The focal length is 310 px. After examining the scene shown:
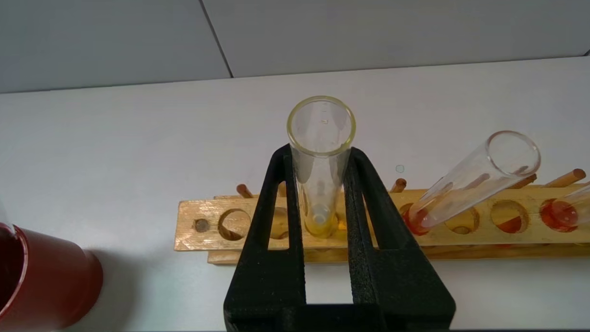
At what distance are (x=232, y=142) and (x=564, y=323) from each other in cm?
33.2

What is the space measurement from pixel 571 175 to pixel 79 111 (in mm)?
501

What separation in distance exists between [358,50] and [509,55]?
171mm

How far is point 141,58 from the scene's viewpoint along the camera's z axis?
352 mm

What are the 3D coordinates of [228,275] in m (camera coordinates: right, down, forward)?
(-0.061, 0.100, 0.282)

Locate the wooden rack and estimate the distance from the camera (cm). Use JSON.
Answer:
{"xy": [199, 237], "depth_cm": 20.8}

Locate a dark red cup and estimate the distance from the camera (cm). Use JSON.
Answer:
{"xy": [37, 278], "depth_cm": 21.5}

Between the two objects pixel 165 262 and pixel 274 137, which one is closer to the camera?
pixel 165 262

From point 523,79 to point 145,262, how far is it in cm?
43.9

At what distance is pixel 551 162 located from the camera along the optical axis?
0.296 m

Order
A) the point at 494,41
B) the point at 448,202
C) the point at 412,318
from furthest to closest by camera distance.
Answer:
the point at 494,41
the point at 448,202
the point at 412,318

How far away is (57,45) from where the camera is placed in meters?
0.333

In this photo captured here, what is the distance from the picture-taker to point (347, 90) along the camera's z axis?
1.167 feet

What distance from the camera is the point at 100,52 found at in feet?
1.127

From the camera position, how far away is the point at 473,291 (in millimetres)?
257

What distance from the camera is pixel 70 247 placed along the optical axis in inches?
10.19

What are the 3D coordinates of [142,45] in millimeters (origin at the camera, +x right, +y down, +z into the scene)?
(-167, -131, 334)

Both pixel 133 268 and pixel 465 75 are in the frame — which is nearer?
pixel 133 268

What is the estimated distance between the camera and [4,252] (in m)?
0.247
